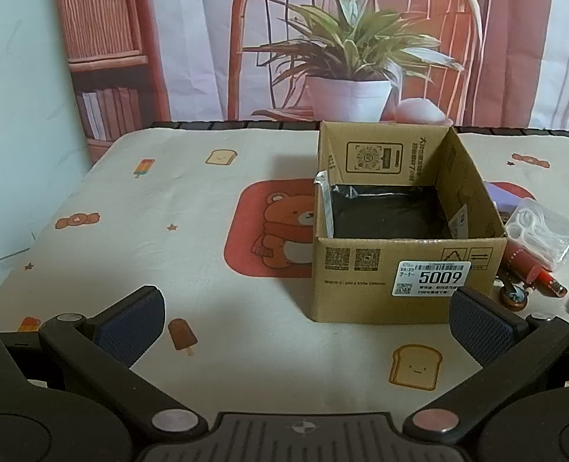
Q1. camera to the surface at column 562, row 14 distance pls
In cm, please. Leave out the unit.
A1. 54.1

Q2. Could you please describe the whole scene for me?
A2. An open cardboard box stands on a pale table covering decorated with cartoon pictures, with a few small items to its right. Behind it are a potted plant and a backdrop showing a chair and a bookshelf. Two dark gripper fingers reach in from the lower corners.

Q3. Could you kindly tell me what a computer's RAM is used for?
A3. RAM temporarily holds the data and programs that a computer is currently using.

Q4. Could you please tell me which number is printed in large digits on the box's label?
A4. 5009

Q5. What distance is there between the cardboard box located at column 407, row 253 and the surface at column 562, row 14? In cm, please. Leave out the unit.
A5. 55.0

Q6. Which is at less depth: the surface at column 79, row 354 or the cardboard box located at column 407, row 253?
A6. surface at column 79, row 354

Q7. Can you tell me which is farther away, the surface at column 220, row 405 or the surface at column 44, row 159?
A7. surface at column 44, row 159

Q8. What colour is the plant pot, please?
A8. White

